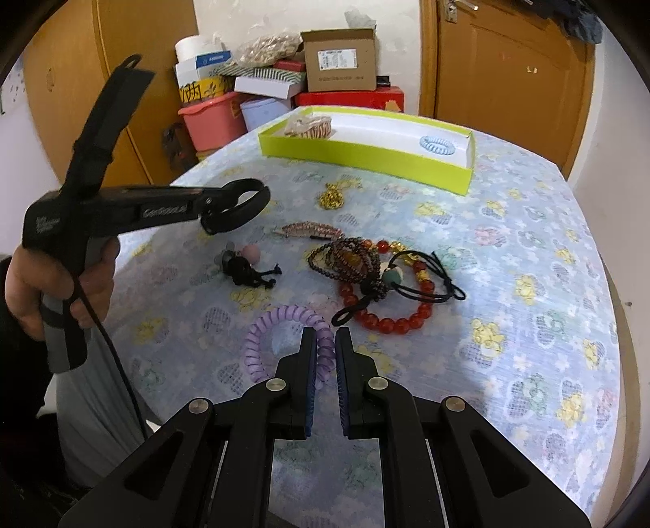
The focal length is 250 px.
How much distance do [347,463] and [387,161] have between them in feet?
0.879

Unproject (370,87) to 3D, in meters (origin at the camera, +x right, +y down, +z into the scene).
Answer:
(0.163, -0.653, 0.694)

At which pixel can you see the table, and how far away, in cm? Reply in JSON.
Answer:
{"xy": [508, 284], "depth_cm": 15.6}

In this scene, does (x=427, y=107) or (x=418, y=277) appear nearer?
(x=418, y=277)

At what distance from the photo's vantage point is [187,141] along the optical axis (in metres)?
0.788

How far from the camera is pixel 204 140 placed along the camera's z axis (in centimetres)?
79.4

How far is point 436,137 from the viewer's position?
31.5 cm

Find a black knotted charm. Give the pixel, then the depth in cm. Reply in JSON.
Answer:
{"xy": [248, 268], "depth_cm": 17.3}

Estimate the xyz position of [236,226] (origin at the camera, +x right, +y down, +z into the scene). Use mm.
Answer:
(-71, -38, 193)

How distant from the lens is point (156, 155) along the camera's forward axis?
68.1cm

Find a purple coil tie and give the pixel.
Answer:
(284, 325)

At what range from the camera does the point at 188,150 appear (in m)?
0.805

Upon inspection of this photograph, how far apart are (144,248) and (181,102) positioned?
0.883m

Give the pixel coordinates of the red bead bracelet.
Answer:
(390, 321)

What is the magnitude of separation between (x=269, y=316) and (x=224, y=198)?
11.1 cm

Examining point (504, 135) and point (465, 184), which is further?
point (504, 135)

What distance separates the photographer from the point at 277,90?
66.2 centimetres

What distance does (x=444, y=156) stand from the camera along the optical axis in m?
0.285

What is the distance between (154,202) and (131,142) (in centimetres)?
81.6

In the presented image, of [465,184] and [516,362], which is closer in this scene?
[516,362]

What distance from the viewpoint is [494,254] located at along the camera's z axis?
176mm
